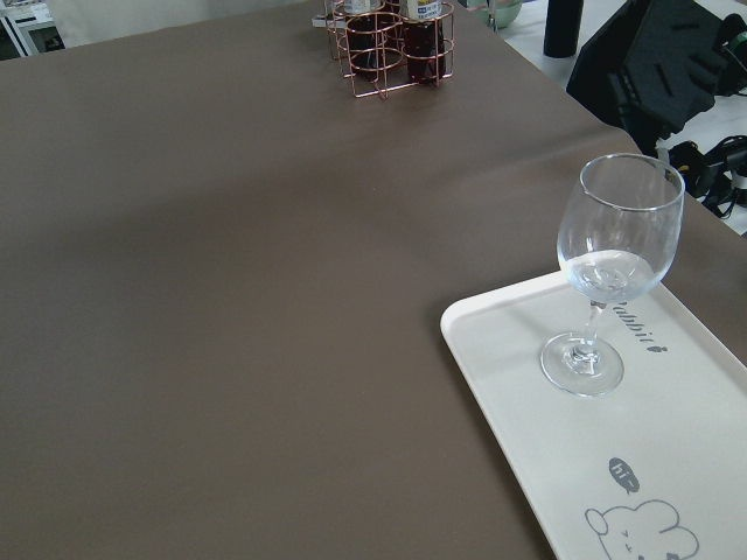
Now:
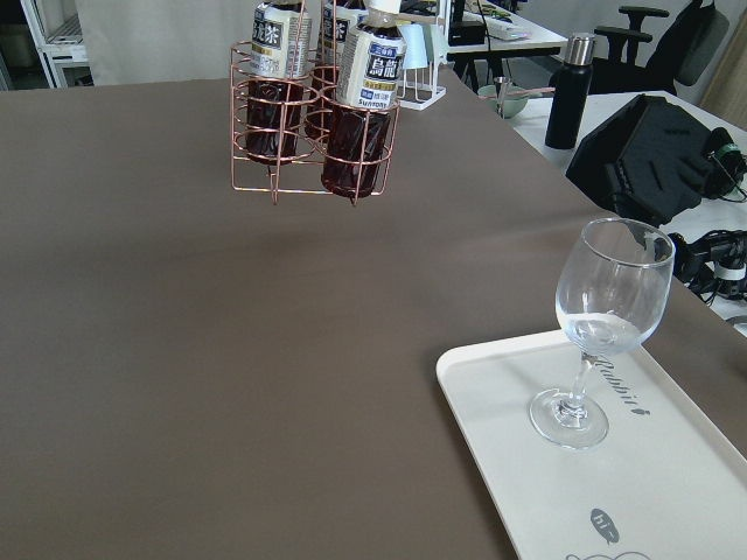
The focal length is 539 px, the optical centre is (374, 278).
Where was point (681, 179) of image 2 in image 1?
[691, 80]
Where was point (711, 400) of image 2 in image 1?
[732, 328]
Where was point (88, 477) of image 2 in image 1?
[99, 475]
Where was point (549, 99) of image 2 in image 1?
[543, 2]
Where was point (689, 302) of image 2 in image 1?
[705, 221]
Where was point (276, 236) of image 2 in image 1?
[263, 196]
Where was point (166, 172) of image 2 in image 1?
[143, 138]
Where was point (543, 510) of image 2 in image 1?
[560, 464]
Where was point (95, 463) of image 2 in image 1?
[105, 460]
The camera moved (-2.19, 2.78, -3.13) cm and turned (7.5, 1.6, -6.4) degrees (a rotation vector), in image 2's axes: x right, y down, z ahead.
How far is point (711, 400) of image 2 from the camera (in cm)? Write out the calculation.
Match in image 1: (732, 328)
Lens distortion: small
Without the rotation = (732, 328) rotated by (-7.5, -1.6, 6.4) degrees = (708, 438)
Shift in y = 438 - 400 = 38 px
Pixels from centre = 438 - 278 = 160 px
Depth = (focal length * move down - pixels from centre * move ahead) / shift = (539 * 2.78 - 160 * (-3.13)) / 38 = (1498.42 - (-500.8)) / 38 = 1999.22 / 38 = 52.6 cm
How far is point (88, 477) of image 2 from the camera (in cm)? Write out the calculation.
Match in image 1: (99, 475)
Lens distortion: small
Without the rotation = (99, 475) rotated by (-7.5, -1.6, 6.4) degrees = (38, 527)
Shift in x = 38 - 88 = -50 px
Pixels from centre = 38 - 374 = -336 px
Depth = (focal length * move right - pixels from centre * move ahead) / shift = (539 * (-2.19) - (-336) * (-3.13)) / (-50) = (-1180.41 - 1051.68) / (-50) = -2232.09 / (-50) = 44.6 cm
